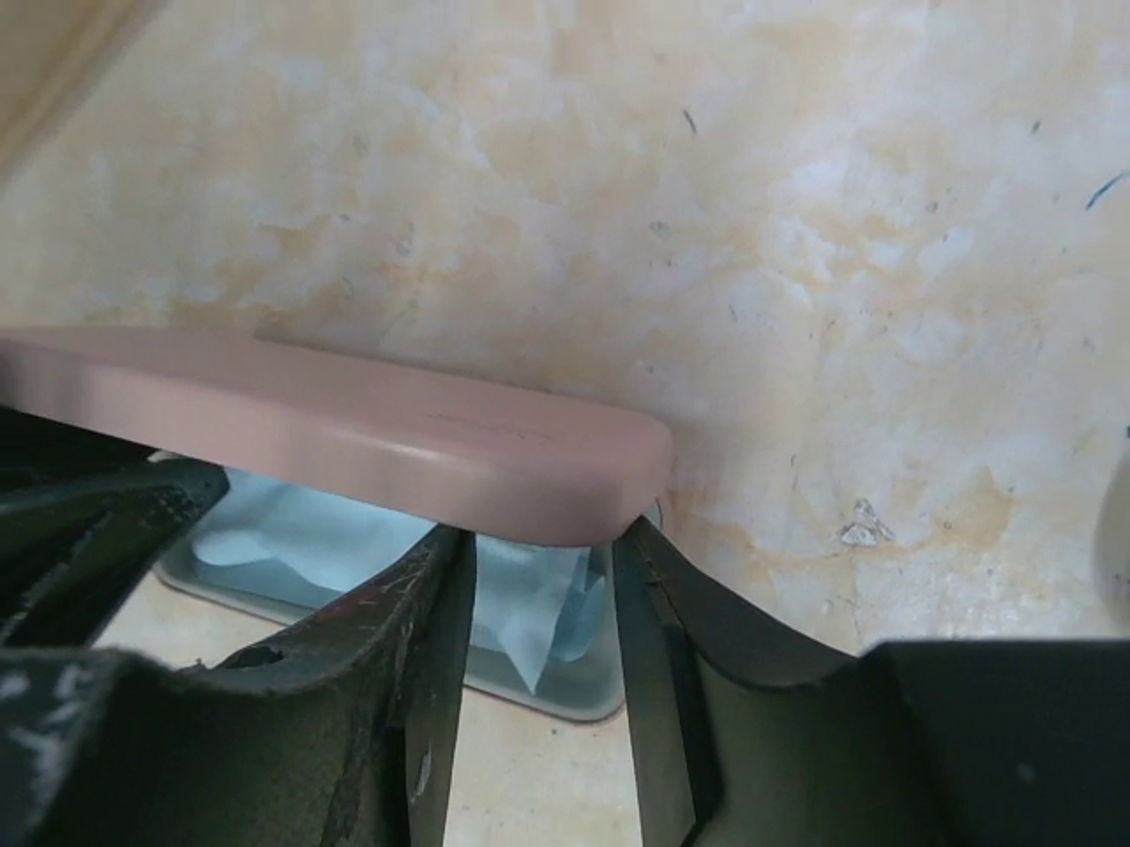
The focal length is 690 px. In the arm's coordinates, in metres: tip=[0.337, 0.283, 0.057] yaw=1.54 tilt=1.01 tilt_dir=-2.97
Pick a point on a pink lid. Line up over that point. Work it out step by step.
Pink lid: at (484, 457)
Where the gripper would land: (547, 523)
Offset right in the picture ≈ 0.001 m
Offset up in the picture ≈ 0.012 m
Picture right, in the arm's axes = (cos(yaw), sin(yaw)) = (cos(1.54), sin(1.54)) = (0.031, 1.000)
Picture up, in the arm's axes = (-sin(yaw), cos(yaw)) = (-1.000, 0.031)
Move = offset right × picture right + offset up × picture up = 0.001 × (0.031, 1.000) + 0.012 × (-1.000, 0.031) = (-0.012, 0.001) m
Goal = tip + move = (0.337, 0.283) + (-0.012, 0.001) = (0.325, 0.284) m
Length of the move = √((-0.012)² + 0.001²) = 0.012 m
Lined up already (within 0.02 m)? 0.012 < 0.02, so yes
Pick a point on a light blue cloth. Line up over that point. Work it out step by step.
Light blue cloth: at (539, 600)
Where the gripper would land: (547, 523)
Offset right in the picture ≈ -0.010 m
Offset up in the picture ≈ -0.020 m
Picture right, in the arm's axes = (cos(yaw), sin(yaw)) = (cos(1.54), sin(1.54)) = (0.031, 1.000)
Picture up, in the arm's axes = (-sin(yaw), cos(yaw)) = (-1.000, 0.031)
Move = offset right × picture right + offset up × picture up = -0.010 × (0.031, 1.000) + (-0.020) × (-1.000, 0.031) = (0.020, -0.011) m
Goal = tip + move = (0.337, 0.283) + (0.020, -0.011) = (0.357, 0.272) m
Length of the move = √(0.020² + (-0.011)²) = 0.023 m
Lined up already (within 0.02 m)? 0.023 ≥ 0.02, so no
